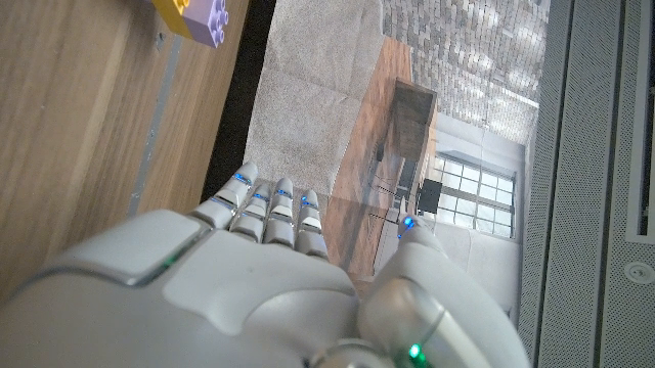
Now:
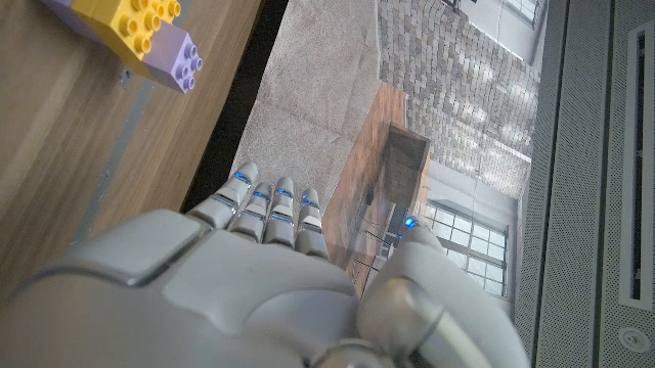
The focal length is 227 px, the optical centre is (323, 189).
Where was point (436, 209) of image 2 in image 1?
[445, 160]
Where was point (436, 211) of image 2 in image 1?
[445, 162]
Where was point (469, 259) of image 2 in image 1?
[478, 206]
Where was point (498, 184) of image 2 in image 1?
[506, 132]
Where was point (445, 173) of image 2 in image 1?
[453, 124]
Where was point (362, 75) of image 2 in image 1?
[365, 31]
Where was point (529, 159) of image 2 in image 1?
[537, 105]
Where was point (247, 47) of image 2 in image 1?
[248, 14]
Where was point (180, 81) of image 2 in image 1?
[214, 33]
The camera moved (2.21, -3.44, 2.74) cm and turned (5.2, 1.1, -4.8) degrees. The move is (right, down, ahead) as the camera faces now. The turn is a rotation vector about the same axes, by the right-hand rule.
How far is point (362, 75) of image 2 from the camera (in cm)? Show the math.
In image 1: (365, 31)
Lens distortion: small, but non-square pixels can throw off triangulation
Estimated depth ≈ 54.7 cm
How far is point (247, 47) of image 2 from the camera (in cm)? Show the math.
In image 1: (248, 14)
Lens distortion: small, but non-square pixels can throw off triangulation
Estimated depth ≈ 51.7 cm
